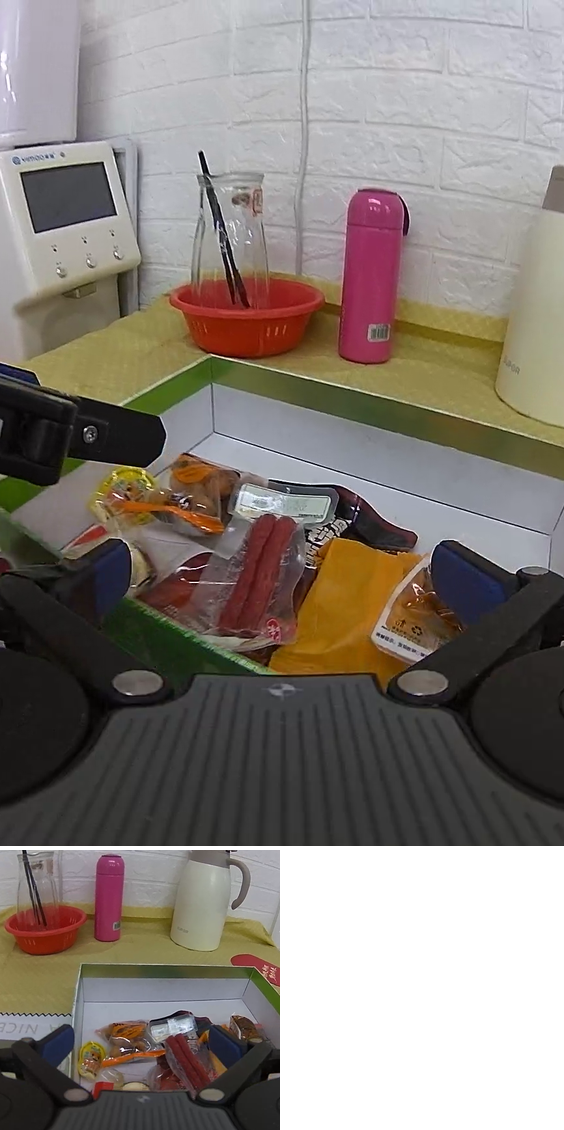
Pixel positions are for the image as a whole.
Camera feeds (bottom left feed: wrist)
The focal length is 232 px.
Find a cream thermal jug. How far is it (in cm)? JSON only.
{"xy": [203, 899], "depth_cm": 49.1}
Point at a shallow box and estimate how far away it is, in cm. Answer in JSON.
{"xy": [271, 994], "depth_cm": 31.1}
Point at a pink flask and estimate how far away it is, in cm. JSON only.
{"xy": [108, 899], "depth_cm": 48.5}
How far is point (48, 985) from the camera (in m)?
0.363
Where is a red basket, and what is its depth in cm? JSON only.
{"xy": [45, 933], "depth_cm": 39.6}
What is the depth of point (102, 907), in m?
0.493
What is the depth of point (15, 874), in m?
0.485
